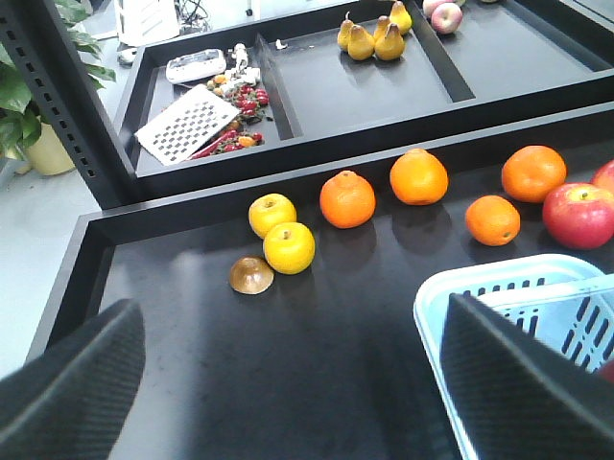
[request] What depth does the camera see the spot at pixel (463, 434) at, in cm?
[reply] 39.6 cm
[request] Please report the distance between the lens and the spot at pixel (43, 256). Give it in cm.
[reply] 190.0 cm
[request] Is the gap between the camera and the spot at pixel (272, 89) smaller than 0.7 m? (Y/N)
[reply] N
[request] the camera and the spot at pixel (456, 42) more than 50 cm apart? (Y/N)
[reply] Y
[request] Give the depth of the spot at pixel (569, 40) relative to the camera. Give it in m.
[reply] 1.159 m
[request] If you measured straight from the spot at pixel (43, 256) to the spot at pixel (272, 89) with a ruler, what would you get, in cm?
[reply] 127.1 cm
